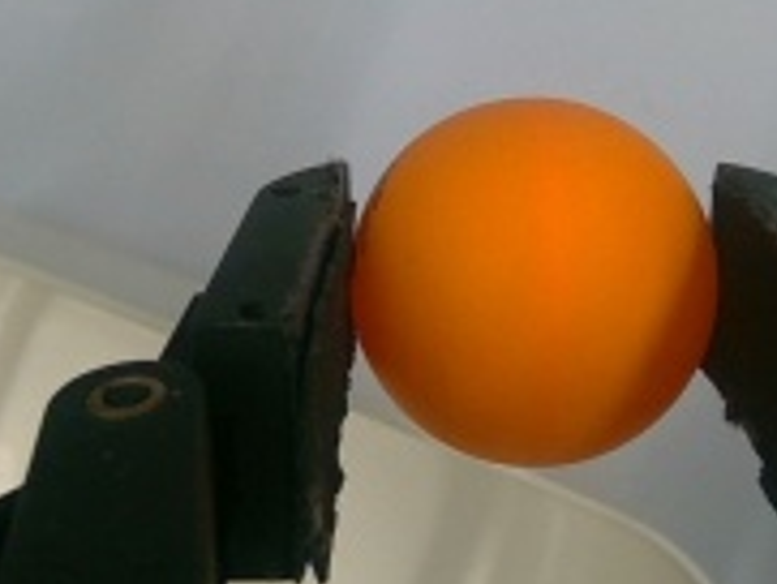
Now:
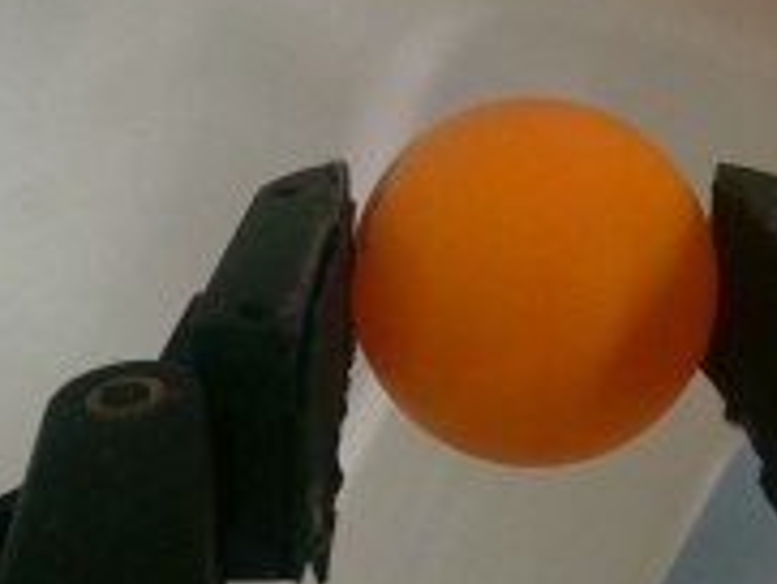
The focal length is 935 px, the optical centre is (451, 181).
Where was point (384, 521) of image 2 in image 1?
out of view
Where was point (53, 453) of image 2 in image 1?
on the gripper
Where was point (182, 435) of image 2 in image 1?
on the gripper
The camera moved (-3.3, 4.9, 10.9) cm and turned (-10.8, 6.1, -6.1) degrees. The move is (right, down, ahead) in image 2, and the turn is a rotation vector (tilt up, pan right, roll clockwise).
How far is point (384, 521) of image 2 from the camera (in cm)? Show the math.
Same point in image 1: out of view, so can't triangulate
Estimated depth ≈ 22.3 cm
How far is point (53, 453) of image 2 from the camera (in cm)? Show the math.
Same point in image 1: it moves with the camera, so can't triangulate
Estimated depth ≈ 6.1 cm
